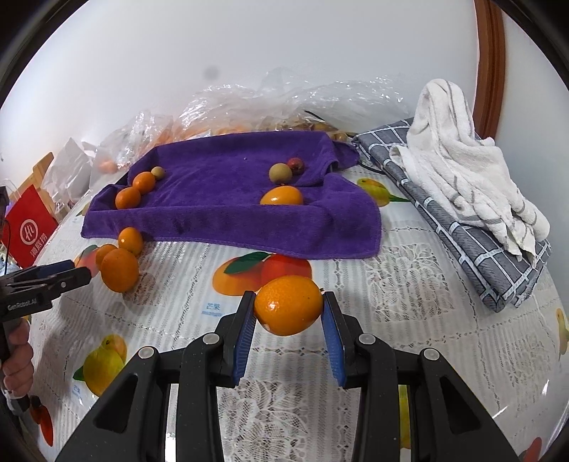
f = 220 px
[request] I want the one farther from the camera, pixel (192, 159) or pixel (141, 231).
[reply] Pixel (192, 159)
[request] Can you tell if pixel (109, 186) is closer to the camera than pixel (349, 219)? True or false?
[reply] False
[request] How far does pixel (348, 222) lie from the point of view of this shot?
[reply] Around 177 millimeters
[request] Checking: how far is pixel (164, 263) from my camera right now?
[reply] Around 192 millimeters
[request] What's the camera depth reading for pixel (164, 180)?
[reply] Around 303 millimeters
